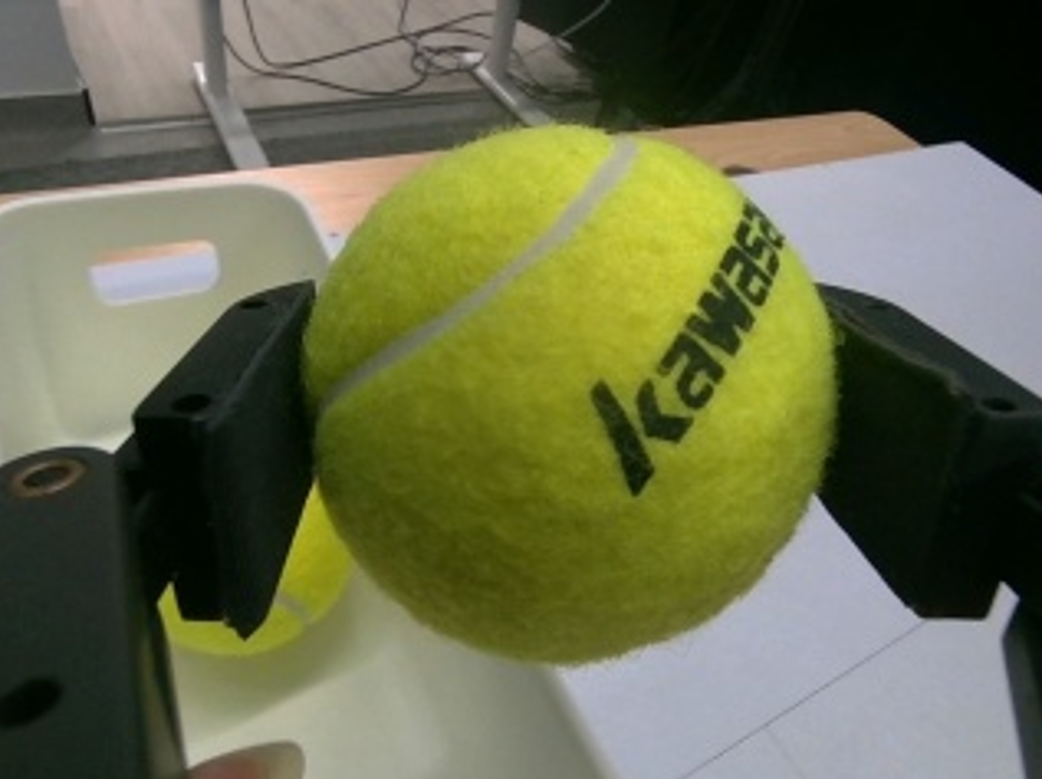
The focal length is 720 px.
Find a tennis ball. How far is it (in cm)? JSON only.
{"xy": [570, 353], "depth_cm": 7.4}
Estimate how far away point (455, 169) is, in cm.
8.5
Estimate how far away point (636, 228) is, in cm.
7.7
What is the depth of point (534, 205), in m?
0.078
